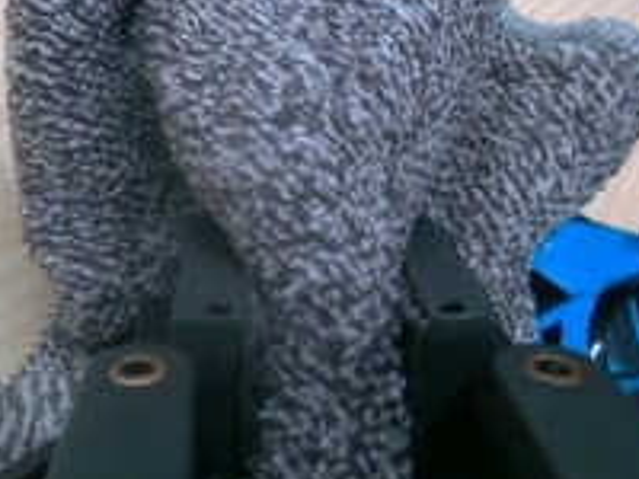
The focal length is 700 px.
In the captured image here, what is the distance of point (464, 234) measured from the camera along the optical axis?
103 millimetres

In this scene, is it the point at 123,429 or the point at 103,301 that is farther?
the point at 103,301

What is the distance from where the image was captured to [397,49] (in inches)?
3.43

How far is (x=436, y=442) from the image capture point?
3.10 inches

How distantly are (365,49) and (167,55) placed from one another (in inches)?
0.98

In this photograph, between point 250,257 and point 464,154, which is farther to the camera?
point 464,154

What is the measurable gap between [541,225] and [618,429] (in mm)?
46

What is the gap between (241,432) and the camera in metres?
0.07

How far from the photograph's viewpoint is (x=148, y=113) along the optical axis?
9.5 cm

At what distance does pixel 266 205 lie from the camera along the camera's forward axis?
0.256 ft

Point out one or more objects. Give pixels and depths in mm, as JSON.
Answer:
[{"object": "bunched grey terry cloth", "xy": [298, 106], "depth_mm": 82}]

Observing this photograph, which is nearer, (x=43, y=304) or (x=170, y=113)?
(x=170, y=113)

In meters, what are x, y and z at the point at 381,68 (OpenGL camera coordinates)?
(0.007, 0.021, -0.086)

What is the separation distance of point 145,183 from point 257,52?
0.03 meters

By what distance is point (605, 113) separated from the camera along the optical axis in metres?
0.11

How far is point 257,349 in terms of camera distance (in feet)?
0.25

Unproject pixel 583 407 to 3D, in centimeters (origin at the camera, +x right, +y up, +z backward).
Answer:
(2.4, -1.5, -6.8)
